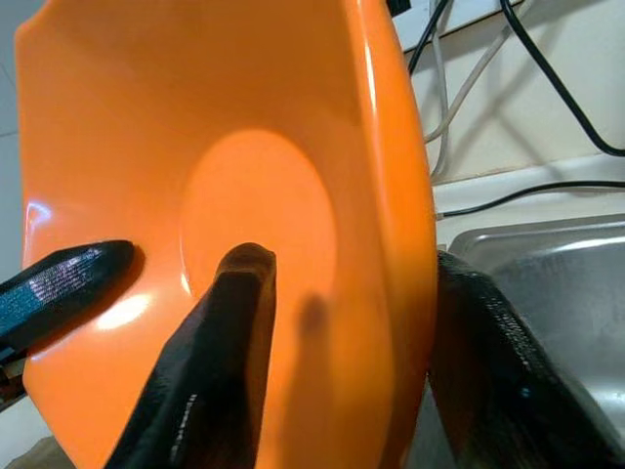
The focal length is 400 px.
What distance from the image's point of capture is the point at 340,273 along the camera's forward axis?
0.127 meters

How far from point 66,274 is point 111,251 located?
0.070ft

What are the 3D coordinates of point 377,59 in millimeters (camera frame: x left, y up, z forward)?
(-11, 27, 62)

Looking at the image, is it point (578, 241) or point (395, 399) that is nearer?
point (395, 399)

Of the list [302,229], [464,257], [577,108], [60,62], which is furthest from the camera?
[464,257]

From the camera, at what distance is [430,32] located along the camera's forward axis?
0.372m

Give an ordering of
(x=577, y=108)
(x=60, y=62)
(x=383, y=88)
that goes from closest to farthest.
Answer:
(x=383, y=88), (x=60, y=62), (x=577, y=108)

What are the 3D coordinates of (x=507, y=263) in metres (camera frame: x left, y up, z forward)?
(-0.174, -0.031, 0.344)

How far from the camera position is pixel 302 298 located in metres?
0.140

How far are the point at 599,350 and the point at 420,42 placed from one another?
329 mm

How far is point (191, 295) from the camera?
19.5 cm

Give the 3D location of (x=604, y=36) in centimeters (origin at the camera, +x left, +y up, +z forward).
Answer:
(-25.5, 16.6, 33.7)

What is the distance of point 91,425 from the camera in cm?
17.3

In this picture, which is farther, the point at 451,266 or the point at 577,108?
the point at 577,108

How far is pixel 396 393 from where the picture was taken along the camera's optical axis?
66 mm

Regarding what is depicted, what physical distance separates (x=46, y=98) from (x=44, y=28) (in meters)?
0.031

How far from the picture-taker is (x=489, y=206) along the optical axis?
0.438 m

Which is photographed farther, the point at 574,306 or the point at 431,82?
the point at 431,82

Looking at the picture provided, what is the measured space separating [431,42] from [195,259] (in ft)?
1.113

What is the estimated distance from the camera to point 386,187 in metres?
0.062

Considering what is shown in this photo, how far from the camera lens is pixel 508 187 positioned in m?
0.430

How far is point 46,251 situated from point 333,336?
157mm

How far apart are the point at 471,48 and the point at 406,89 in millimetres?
388
